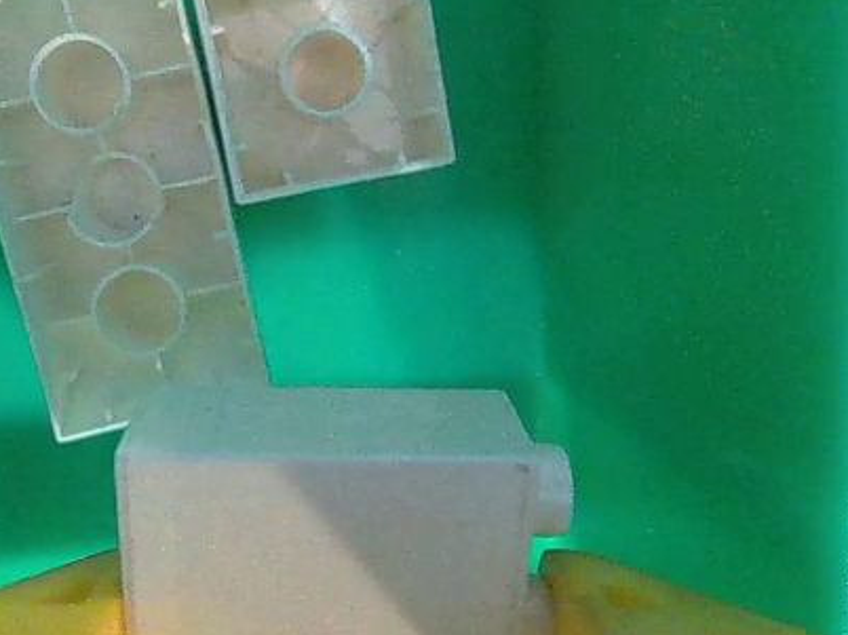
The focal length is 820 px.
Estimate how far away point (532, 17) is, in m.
0.135
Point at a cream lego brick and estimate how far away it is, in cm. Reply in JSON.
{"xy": [323, 562], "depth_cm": 7.7}
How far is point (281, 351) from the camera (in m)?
0.142
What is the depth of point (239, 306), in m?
0.117
